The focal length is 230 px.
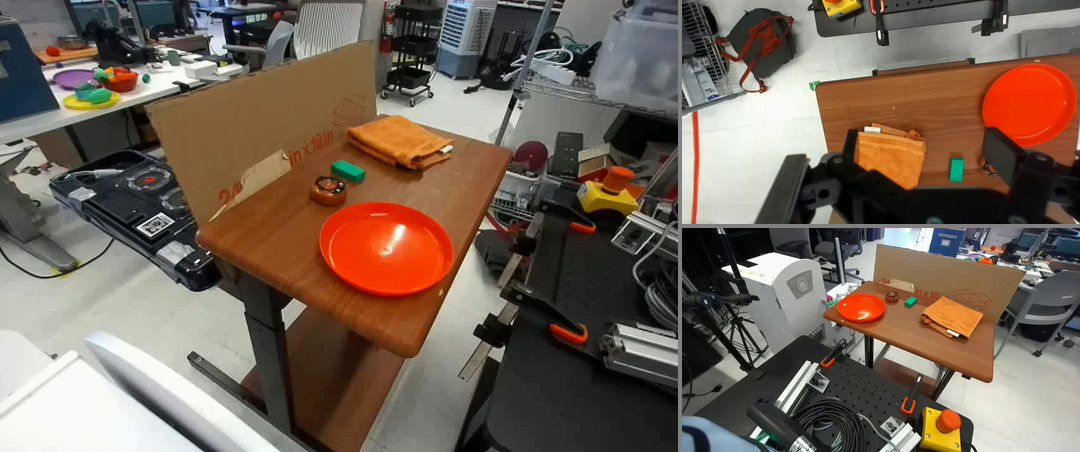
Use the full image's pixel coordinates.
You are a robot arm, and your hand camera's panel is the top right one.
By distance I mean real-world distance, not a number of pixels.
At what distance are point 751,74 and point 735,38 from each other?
23.9 centimetres

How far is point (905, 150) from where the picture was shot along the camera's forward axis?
1.847 feet

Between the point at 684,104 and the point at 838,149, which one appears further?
the point at 684,104

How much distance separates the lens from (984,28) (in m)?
0.55

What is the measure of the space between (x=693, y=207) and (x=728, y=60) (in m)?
1.28

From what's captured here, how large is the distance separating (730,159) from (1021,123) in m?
1.80

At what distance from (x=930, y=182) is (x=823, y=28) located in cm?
47.9

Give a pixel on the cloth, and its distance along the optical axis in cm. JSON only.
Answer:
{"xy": [890, 155], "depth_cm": 57.9}

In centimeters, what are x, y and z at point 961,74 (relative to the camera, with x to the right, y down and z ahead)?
(17.7, -8.6, 50.9)

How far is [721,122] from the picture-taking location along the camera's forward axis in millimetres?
1544

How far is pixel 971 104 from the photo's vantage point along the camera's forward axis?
52.7 cm

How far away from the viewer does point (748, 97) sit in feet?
4.80

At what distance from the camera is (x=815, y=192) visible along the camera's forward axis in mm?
110

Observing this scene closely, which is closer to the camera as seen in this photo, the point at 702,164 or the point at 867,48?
the point at 867,48

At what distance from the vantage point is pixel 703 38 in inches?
50.50

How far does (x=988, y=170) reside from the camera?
550 millimetres

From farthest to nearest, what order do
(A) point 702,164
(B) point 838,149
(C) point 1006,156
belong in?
(A) point 702,164
(B) point 838,149
(C) point 1006,156

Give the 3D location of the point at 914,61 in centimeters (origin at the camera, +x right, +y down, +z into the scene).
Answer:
(17.2, -28.0, 123.6)

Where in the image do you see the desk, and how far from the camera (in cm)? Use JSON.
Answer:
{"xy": [899, 90], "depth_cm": 53.9}
